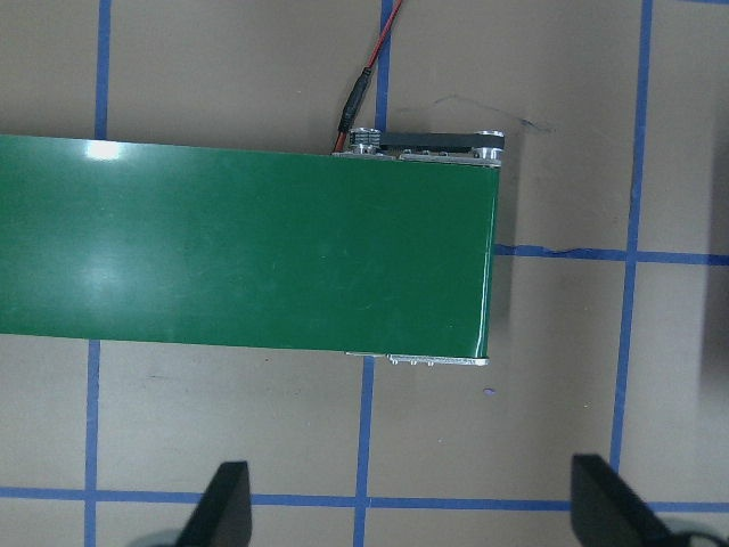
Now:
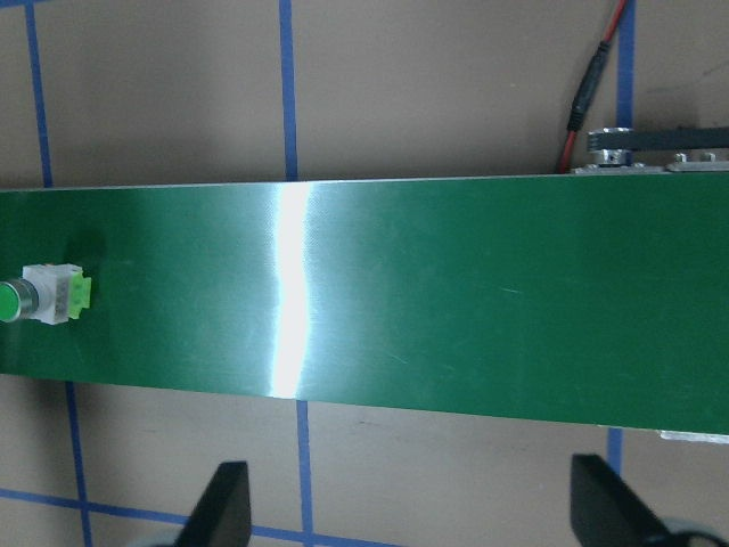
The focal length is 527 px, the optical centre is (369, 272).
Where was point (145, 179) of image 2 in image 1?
out of view
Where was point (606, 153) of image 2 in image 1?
[362, 147]
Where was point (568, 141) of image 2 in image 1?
[339, 140]
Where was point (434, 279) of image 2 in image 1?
[220, 233]
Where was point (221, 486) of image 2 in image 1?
on the gripper
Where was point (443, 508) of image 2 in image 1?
[225, 453]
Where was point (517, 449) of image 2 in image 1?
[292, 394]
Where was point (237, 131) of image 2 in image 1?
[48, 97]
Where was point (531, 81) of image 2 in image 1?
[313, 89]
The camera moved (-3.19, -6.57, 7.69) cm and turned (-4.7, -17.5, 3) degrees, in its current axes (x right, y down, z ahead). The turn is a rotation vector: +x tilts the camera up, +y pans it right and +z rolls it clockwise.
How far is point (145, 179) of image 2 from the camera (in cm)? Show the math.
Match in image 1: out of view, so can't triangulate
Depth by eye ≈ 45.2 cm
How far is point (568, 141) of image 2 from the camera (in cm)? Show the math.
Match in image 1: (339, 140)
Lens distortion: small
Without the rotation = (339, 140) rotated by (4.7, 17.5, -3) degrees = (495, 86)
Shift in x = 495 − 568 = -73 px
Pixels from centre = 495 − 369 = 126 px
Depth = (focal length × move right − pixels from centre × move ahead) / shift = (527 × (-3.19) − 126 × 7.69) / (-73) = (-1681.13 − 968.94) / (-73) = -2650.07 / (-73) = 36.3 cm
